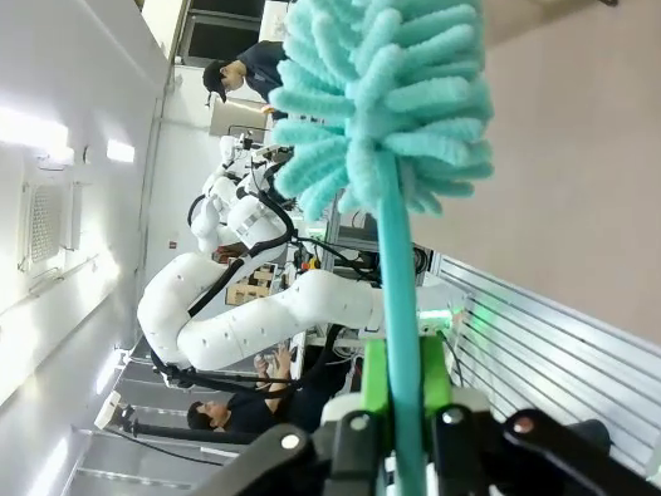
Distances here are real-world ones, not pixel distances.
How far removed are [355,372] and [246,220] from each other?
1.434 meters

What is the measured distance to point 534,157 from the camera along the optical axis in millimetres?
588

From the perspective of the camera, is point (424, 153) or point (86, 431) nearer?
point (424, 153)

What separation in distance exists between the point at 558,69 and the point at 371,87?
1.791 feet

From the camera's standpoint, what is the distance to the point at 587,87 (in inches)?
18.95

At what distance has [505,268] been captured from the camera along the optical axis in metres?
0.638

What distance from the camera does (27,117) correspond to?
2.105 m

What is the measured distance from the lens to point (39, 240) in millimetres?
2458

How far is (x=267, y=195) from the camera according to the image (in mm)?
1146

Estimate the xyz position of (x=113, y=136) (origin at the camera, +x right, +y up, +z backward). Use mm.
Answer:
(-1924, 980, -3660)

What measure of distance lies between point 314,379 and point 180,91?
13.610 feet

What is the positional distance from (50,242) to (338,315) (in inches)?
99.73

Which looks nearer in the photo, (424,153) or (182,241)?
(424,153)

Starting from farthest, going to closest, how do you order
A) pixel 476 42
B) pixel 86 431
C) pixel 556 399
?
1. pixel 86 431
2. pixel 556 399
3. pixel 476 42

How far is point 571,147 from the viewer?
51.1 centimetres

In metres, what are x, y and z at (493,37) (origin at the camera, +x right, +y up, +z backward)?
(0.286, 0.374, -0.714)

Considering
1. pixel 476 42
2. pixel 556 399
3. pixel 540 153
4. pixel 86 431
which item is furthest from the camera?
pixel 86 431

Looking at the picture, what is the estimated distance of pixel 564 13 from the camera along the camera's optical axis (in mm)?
517

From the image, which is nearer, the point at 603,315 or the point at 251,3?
the point at 603,315

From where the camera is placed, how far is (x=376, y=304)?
97.2 centimetres

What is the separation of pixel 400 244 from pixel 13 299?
2.736 m

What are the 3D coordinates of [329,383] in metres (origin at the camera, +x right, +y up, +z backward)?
(-0.007, -0.765, -2.505)

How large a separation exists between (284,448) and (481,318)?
881 millimetres
